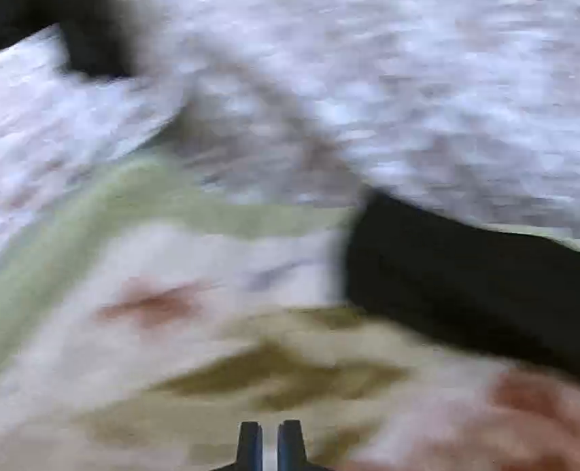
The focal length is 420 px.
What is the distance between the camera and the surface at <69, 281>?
8.9 in
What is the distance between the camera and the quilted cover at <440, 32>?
13.9 in
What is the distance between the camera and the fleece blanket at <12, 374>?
6.7 in
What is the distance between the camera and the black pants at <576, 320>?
9.0 in
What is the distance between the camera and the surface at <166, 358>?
7.7 in
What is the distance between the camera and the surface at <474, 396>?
8.2 in
